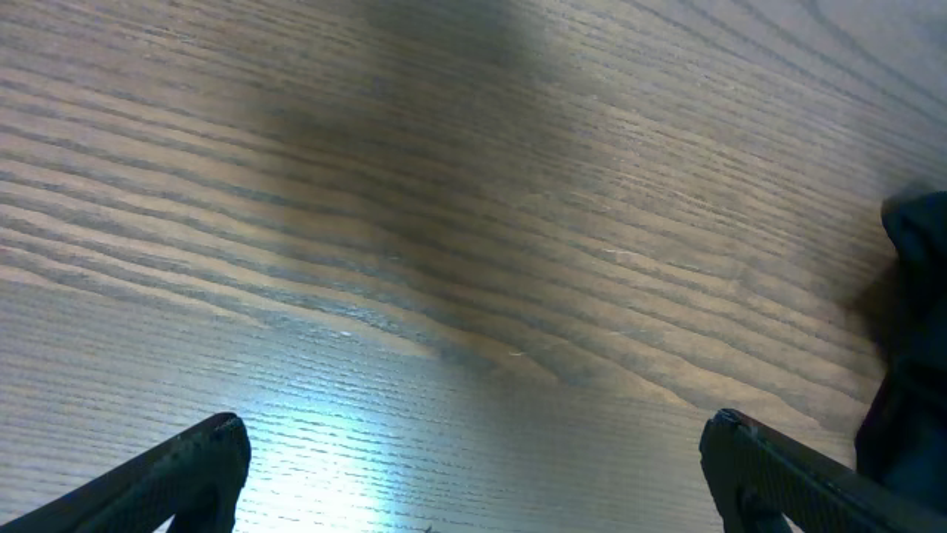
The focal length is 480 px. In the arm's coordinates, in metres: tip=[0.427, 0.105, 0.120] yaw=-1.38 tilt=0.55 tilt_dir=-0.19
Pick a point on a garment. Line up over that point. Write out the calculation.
Garment: pixel (903, 434)
Where the gripper would land: (411, 354)
Gap right in the picture ≈ 0.281 m
Gap up in the picture ≈ -0.050 m
Picture right, in the arm's axes = (cos(yaw), sin(yaw)) = (cos(-1.38), sin(-1.38)) = (0.190, -0.982)
Picture up, in the arm's axes = (-sin(yaw), cos(yaw)) = (0.982, 0.190)
Move = gap right · picture right + gap up · picture up = 0.281 · (0.190, -0.982) + (-0.050) · (0.982, 0.190) = (0.004, -0.285) m
Goal = tip + move = (0.427, 0.105) + (0.004, -0.285) = (0.431, -0.180) m
Length of the move = √(0.004² + (-0.285)²) = 0.285 m
Lined up already (within 0.02 m)? 0.285 ≥ 0.02, so no
